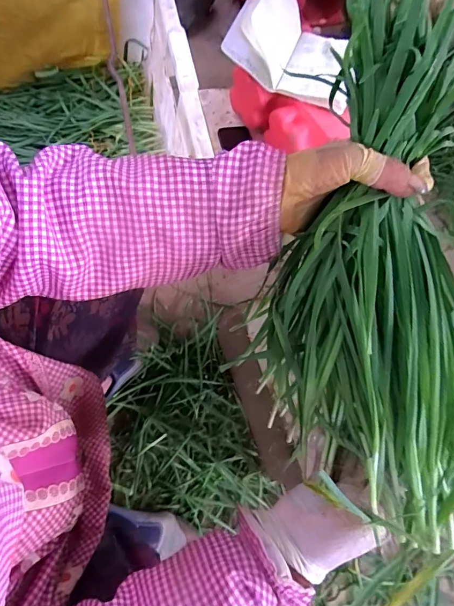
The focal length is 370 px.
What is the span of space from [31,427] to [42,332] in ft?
0.326

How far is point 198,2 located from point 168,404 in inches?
41.04

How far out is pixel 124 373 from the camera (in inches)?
26.61

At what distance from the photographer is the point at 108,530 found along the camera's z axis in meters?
0.534

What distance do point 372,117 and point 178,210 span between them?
0.154 meters

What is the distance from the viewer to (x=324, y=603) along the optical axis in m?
0.688

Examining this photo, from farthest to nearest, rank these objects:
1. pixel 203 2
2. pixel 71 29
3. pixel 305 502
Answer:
pixel 203 2, pixel 71 29, pixel 305 502

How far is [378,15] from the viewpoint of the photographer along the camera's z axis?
0.290 meters

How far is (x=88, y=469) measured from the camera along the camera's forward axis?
45.0cm

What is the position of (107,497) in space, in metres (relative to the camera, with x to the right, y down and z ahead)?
(-0.153, 0.243, 0.437)

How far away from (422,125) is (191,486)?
0.645 meters

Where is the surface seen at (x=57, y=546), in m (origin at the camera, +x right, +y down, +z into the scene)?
(-0.177, 0.250, 0.349)

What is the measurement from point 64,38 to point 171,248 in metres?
0.603

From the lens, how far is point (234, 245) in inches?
12.83

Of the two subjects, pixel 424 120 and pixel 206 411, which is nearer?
pixel 424 120

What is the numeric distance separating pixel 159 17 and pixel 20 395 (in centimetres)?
62.0

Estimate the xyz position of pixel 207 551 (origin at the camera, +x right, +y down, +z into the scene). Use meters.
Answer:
(-0.022, 0.219, 0.320)

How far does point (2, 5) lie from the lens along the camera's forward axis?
578mm

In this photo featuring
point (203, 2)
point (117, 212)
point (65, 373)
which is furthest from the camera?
point (203, 2)

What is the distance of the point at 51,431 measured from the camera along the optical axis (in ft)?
1.127

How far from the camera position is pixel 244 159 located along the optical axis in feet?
1.006

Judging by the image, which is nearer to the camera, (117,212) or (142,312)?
(117,212)
